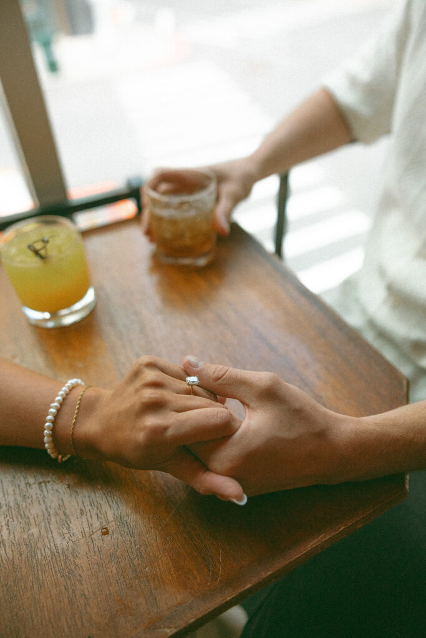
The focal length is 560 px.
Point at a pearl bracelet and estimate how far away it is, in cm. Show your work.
Pixel: (52, 420)
Opposite edges: (49, 455), (70, 379)
Apparent size = sqrt((70 - 49)^2 + (455 - 379)^2) = 79 px
Physical size ≈ 5.8 cm
Distance from the camera = focal length * physical size / apparent size = 560 * 5.8 / 79 = 41.1 cm
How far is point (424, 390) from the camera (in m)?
0.515
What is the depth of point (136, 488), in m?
0.396
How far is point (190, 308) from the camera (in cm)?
53.3
